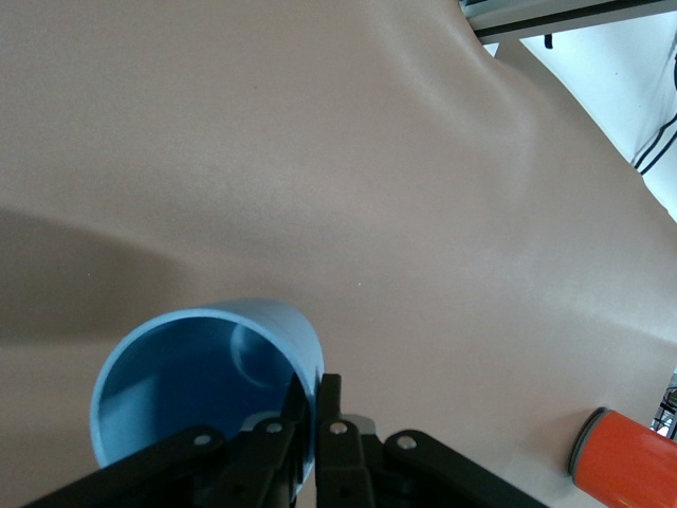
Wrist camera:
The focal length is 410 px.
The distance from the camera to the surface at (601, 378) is 31.2 in.
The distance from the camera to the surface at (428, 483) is 3.9 in.
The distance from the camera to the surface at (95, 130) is 8.9 in.
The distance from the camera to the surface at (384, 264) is 15.2 in.
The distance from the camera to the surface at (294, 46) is 11.1 in.
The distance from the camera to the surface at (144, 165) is 9.7 in.
